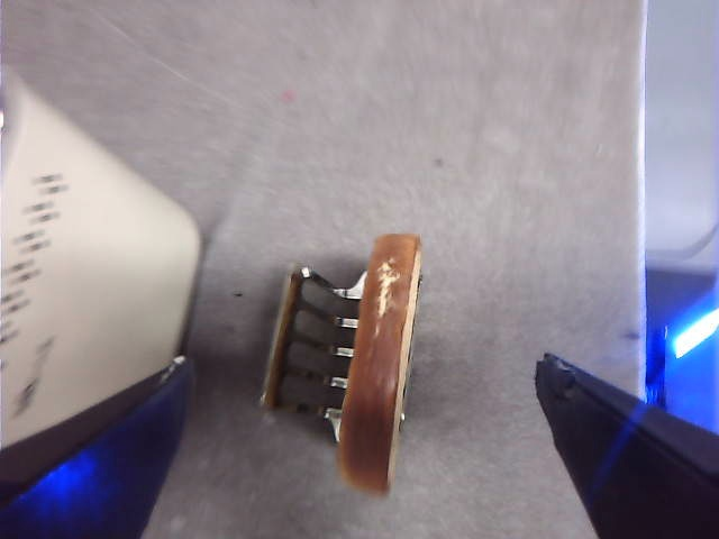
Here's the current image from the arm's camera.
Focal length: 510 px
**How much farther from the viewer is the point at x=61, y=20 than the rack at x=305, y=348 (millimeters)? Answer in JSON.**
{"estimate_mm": 141}

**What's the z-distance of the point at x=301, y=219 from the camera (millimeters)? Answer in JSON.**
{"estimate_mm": 364}

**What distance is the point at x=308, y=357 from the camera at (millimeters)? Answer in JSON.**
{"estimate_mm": 333}

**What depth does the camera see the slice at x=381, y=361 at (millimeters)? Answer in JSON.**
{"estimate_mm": 186}

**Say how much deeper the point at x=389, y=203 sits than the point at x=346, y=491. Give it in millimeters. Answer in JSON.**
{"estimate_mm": 52}

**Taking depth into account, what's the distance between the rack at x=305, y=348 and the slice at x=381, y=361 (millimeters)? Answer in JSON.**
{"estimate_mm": 157}

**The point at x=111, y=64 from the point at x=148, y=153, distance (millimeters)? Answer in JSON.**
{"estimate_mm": 105}

